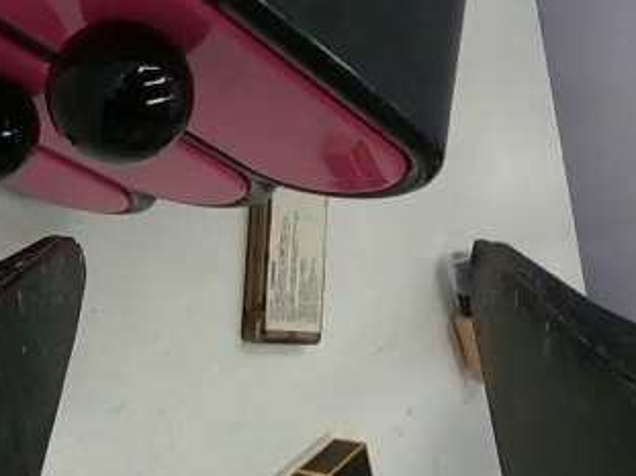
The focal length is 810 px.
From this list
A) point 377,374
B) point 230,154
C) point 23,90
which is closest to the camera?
point 23,90

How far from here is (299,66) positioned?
0.560 ft

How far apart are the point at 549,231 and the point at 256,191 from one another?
1.702 feet

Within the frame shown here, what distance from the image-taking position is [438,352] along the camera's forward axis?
0.56 metres

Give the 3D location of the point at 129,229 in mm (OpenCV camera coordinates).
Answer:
(-84, -4, 358)

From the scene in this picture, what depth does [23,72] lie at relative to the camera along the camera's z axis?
0.642 ft

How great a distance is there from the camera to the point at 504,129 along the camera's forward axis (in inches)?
26.16

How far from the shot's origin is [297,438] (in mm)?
445

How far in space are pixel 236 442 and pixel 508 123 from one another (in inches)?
15.24

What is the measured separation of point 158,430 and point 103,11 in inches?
9.76

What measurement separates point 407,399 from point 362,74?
1.253 ft

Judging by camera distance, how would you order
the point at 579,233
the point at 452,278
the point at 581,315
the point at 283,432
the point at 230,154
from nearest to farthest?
the point at 581,315, the point at 230,154, the point at 283,432, the point at 452,278, the point at 579,233

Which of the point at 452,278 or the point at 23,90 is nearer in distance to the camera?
the point at 23,90

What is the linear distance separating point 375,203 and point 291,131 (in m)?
0.31

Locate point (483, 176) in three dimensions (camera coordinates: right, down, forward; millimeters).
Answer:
(130, -49, 633)

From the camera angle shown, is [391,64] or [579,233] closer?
[391,64]

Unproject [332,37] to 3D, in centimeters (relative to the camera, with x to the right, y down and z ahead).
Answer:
(0.3, -4.4, 17.2)

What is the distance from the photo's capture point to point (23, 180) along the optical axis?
28.4 cm

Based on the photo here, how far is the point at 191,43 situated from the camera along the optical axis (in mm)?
167

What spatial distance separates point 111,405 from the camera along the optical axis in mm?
348

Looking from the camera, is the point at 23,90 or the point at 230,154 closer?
the point at 23,90

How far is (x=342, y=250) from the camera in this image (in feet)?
1.58

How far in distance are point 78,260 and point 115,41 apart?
44 mm
